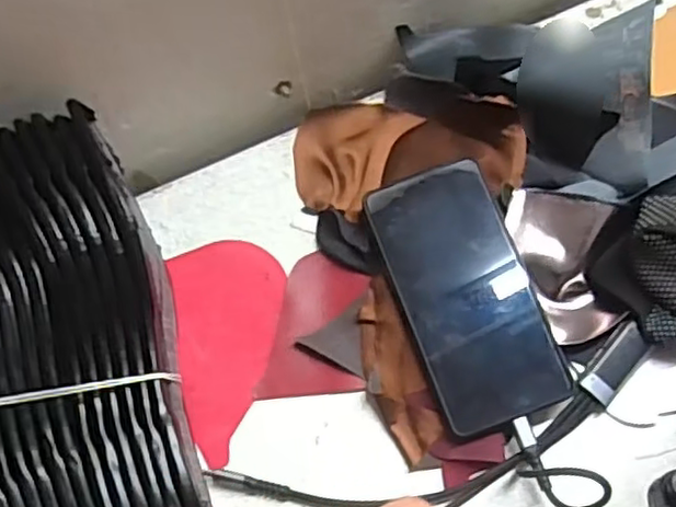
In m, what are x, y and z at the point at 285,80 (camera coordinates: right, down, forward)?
(-0.032, -0.112, 0.513)

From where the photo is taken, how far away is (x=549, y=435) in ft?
1.292

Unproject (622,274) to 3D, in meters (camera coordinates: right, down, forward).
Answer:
(0.173, 0.013, 0.417)

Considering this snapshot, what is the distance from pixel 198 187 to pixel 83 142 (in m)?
0.105

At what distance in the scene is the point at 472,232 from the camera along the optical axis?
17.18 inches

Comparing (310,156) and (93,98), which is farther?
(310,156)

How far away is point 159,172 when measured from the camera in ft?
1.740

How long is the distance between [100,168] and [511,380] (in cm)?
24.7

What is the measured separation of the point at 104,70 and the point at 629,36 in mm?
298

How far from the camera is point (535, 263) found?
435 millimetres

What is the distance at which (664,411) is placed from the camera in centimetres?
40.2

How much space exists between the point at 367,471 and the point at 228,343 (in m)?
0.116

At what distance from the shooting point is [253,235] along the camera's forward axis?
47.4 cm

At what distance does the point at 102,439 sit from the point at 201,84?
0.233 meters

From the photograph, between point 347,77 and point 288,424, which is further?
point 347,77

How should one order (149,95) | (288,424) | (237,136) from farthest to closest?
(237,136) → (149,95) → (288,424)

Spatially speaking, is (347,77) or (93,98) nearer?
(93,98)

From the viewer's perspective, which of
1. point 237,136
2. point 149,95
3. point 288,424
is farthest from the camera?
point 237,136

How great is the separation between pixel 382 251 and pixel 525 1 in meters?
0.242

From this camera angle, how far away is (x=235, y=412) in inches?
16.72

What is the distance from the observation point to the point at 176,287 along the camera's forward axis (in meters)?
0.457

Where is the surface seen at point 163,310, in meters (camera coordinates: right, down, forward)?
(-0.094, 0.034, 0.406)

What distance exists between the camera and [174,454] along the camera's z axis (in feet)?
1.195
